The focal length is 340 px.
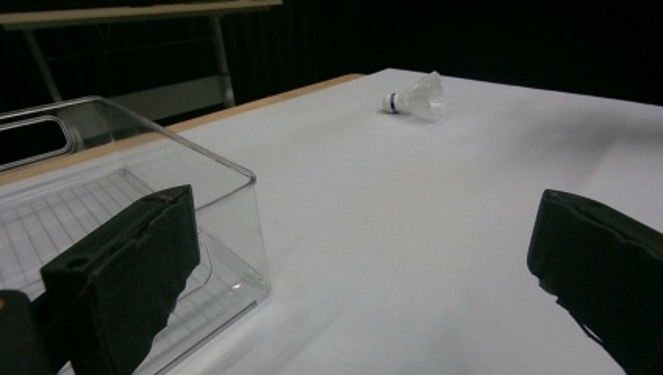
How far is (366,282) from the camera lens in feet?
0.691

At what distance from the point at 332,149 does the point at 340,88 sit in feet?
0.840

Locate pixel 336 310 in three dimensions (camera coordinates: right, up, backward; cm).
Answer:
(0.3, -7.0, -19.3)

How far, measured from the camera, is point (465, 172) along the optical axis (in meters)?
0.328

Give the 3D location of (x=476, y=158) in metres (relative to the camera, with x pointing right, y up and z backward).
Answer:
(0.151, 0.031, -0.353)

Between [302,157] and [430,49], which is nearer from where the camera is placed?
[302,157]

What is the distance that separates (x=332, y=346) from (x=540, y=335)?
10.8 centimetres

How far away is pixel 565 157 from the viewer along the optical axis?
0.352 m

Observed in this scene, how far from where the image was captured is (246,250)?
17.6cm

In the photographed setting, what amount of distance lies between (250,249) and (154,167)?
0.150 metres

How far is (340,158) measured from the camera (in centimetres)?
36.3

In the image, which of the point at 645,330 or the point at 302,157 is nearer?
the point at 645,330

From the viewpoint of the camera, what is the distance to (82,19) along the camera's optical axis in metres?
1.023

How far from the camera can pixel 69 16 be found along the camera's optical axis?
1021 millimetres

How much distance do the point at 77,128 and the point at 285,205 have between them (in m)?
0.228

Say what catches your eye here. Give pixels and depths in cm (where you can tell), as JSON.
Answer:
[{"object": "bin", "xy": [116, 207]}, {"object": "shuttlecock", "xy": [415, 97], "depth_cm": 46.0}]

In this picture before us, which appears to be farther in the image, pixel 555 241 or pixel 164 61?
pixel 164 61

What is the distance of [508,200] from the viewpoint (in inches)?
11.20
